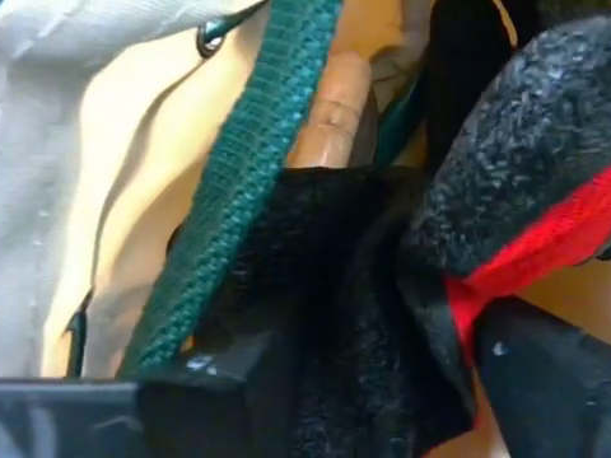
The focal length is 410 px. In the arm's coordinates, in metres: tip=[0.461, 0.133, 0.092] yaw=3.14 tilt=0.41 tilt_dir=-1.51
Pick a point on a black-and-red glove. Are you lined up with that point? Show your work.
Black-and-red glove: pixel (553, 166)
Going straight down, the gripper lands at: (390, 304)
Offset right in the picture ≈ 0.028 m
Offset up in the picture ≈ 0.028 m
Picture right, in the arm's axes = (cos(yaw), sin(yaw)) = (cos(3.14), sin(3.14)) = (-1.000, 0.002)
Picture up, in the arm's axes = (-sin(yaw), cos(yaw)) = (-0.002, -1.000)
Move = offset right × picture right + offset up × picture up = 0.028 × (-1.000, 0.002) + 0.028 × (-0.002, -1.000) = (-0.028, -0.028) m
Goal = tip + move = (0.461, 0.133) + (-0.028, -0.028) = (0.433, 0.105) m
Length of the move = √((-0.028)² + (-0.028)²) = 0.040 m
Lined up (within 0.02 m)? 0.040 ≥ 0.02, so no
